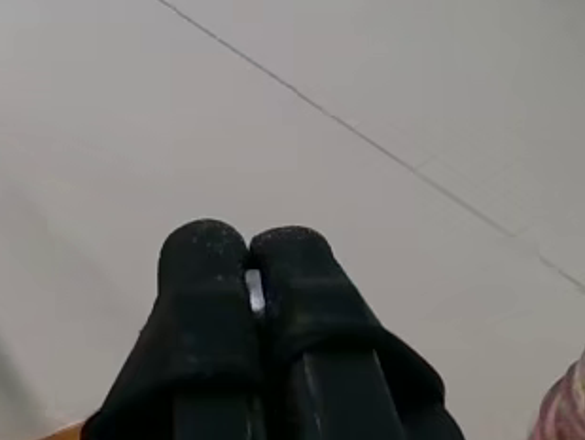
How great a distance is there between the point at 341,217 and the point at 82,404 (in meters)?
0.147

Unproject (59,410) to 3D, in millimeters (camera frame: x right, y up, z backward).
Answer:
(-79, -65, -247)

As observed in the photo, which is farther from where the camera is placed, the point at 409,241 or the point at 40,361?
the point at 409,241

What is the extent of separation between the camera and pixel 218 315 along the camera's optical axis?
2.89 inches

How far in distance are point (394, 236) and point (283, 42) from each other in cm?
19.7

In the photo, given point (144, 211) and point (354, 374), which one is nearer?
point (354, 374)

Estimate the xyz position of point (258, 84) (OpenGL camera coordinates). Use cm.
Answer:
(-2.1, 7.9, -44.0)

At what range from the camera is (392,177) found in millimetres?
373

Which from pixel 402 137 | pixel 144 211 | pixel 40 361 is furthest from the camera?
pixel 402 137

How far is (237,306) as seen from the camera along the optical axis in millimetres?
76

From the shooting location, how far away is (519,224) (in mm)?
353

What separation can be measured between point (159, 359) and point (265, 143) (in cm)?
32.5

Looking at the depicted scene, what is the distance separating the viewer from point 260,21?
512 millimetres

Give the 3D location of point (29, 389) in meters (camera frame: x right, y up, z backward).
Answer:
(-0.091, -0.059, -0.251)

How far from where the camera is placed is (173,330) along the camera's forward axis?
2.78 inches

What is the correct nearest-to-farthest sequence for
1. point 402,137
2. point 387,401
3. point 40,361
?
point 387,401 → point 40,361 → point 402,137

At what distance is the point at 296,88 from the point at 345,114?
0.038 meters

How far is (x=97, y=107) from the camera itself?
0.403 meters

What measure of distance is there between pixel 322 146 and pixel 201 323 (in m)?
0.323

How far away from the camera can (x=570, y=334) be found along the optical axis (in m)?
0.301

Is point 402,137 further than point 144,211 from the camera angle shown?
Yes

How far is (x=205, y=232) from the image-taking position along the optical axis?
9.4cm

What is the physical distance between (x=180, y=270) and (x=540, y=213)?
304 millimetres
